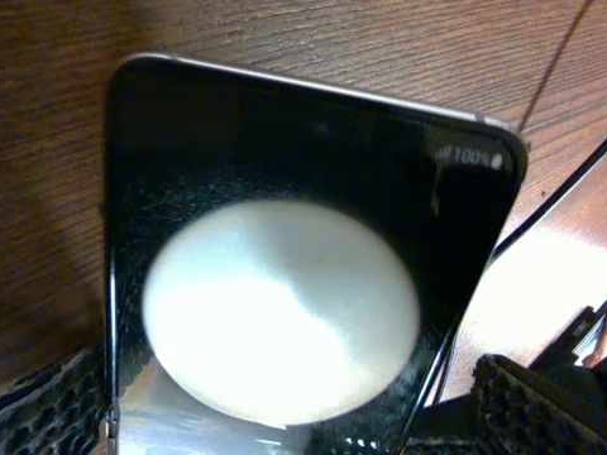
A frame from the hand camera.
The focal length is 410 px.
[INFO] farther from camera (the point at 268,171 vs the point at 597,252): the point at 597,252
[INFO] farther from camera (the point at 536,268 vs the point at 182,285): the point at 536,268
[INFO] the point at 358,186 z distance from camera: 7.7 cm
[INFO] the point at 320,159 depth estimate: 7.5 cm
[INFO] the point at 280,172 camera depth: 7.6 cm
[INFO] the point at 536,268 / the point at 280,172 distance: 30.3 cm
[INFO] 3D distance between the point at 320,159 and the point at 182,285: 3.8 cm
